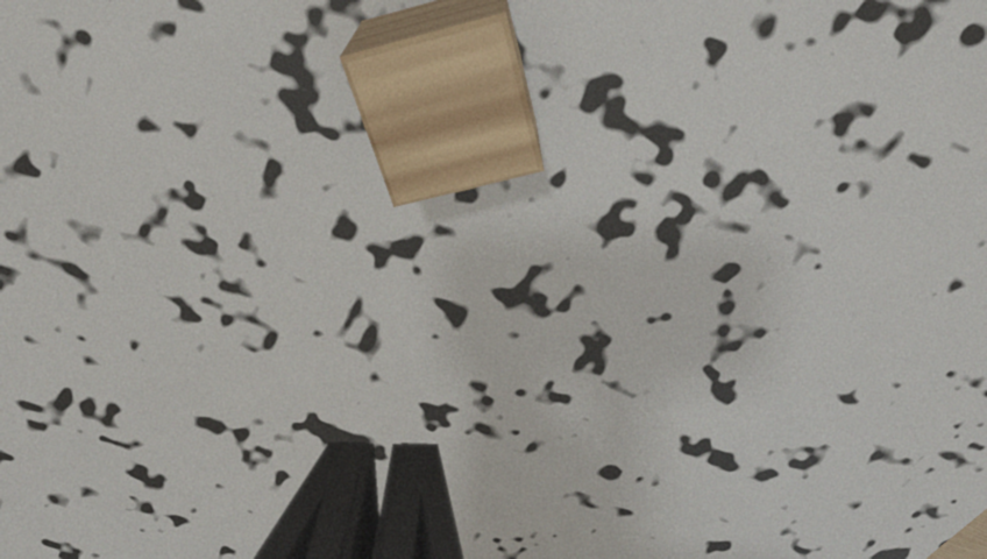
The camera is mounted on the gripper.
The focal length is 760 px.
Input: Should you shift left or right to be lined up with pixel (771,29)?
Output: Right.
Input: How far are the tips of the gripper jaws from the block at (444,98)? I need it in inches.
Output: 2.8 in.
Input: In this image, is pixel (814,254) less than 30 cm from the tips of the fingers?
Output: Yes.
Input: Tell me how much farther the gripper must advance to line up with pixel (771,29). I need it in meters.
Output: 0.095 m.
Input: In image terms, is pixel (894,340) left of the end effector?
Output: No.
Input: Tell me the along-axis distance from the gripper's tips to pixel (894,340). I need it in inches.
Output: 3.9 in.
